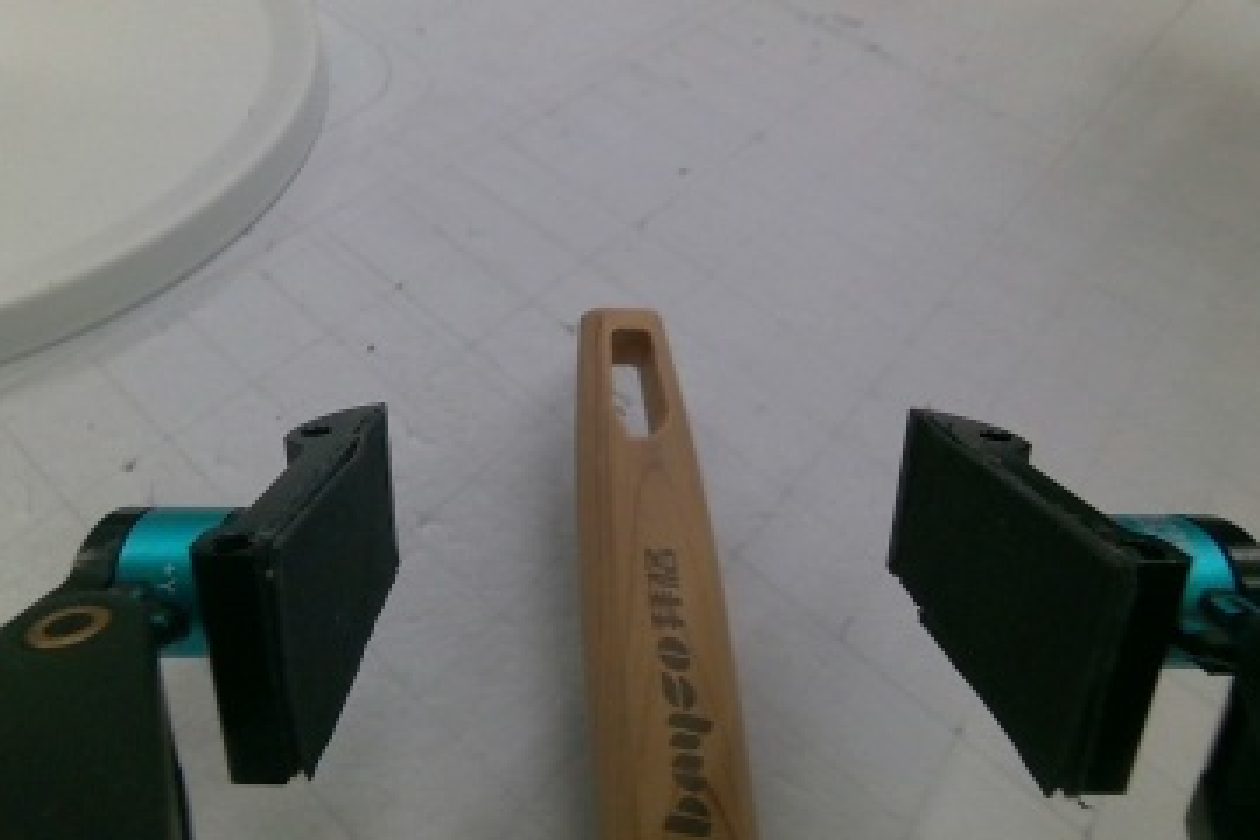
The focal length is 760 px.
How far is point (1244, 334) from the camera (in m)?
0.200
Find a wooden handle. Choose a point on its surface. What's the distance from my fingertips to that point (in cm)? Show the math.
Where the fingertips would meet: pixel (640, 461), depth ≈ 11.2 cm
Wooden handle: pixel (659, 659), depth ≈ 10.9 cm
Ahead = object depth - fingertip depth = 10.9 - 11.2 = -0.3 cm
Right of the fingertips ≈ 0.2 cm
Down from the fingertips ≈ 2.8 cm
Straight-line distance = √(ahead² + right² + down²) = √((-0.3)² + 0.2² + 2.8²) = 2.8 cm
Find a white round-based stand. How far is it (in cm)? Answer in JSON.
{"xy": [61, 152], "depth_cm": 17.0}
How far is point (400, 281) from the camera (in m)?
0.175
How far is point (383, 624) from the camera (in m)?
0.129
